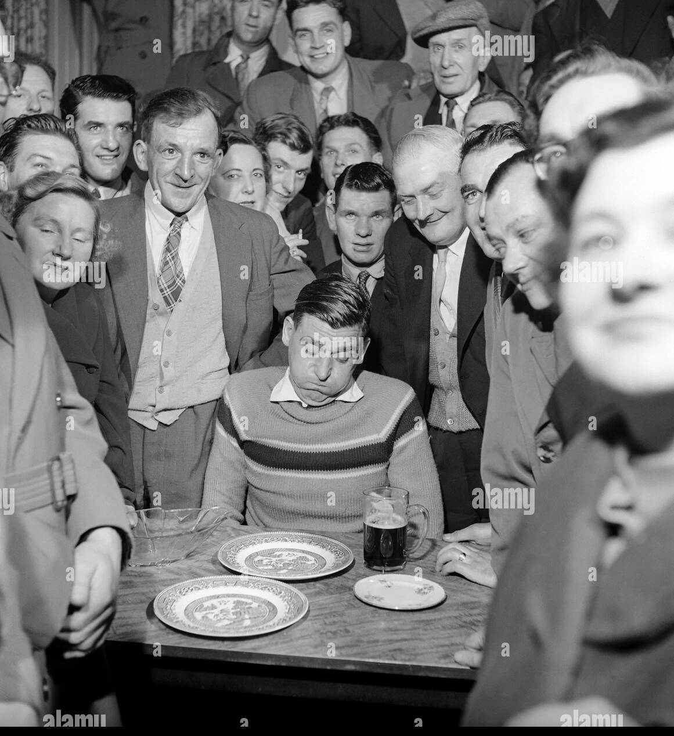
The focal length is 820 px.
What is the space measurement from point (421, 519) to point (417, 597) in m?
0.24

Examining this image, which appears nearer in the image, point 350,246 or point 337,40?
point 350,246

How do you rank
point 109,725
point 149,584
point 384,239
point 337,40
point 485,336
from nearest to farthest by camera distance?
point 109,725
point 149,584
point 485,336
point 384,239
point 337,40

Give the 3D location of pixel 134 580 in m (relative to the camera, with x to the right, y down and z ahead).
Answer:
(-0.45, 0.47, 1.80)

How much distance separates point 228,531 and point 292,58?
8.34 ft

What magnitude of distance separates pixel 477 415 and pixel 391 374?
420 millimetres

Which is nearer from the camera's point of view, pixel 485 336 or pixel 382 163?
pixel 485 336

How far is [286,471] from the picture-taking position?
236cm

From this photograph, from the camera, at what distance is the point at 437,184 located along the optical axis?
261cm

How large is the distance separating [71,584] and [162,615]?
0.44m

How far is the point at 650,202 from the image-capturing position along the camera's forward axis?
3.12 feet

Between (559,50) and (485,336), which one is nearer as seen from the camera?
(485,336)

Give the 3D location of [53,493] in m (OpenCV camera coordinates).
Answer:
(-0.41, 0.18, 1.18)

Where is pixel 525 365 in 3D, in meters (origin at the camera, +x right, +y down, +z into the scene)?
(0.32, 0.00, 1.40)

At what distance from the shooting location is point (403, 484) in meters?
2.38

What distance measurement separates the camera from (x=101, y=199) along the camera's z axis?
2710 mm

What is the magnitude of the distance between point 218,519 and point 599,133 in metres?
1.35

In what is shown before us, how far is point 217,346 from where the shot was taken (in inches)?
107

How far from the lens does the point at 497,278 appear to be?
6.22 feet

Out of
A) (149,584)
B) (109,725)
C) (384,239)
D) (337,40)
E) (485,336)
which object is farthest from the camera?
(337,40)

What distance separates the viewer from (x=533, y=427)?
1.37 m

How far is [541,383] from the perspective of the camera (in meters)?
1.35

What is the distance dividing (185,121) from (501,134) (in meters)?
1.02
